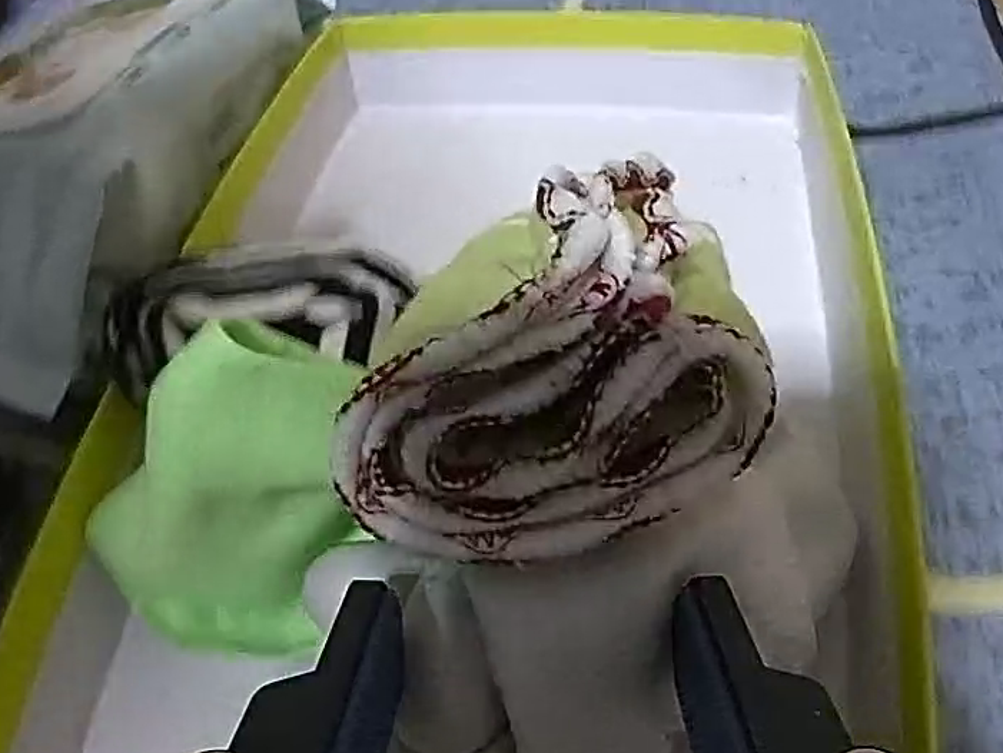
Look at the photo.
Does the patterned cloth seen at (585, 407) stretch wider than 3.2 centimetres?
Yes
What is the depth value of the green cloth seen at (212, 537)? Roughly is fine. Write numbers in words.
Fifteen centimetres
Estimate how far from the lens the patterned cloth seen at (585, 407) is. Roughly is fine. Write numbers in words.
Eleven centimetres
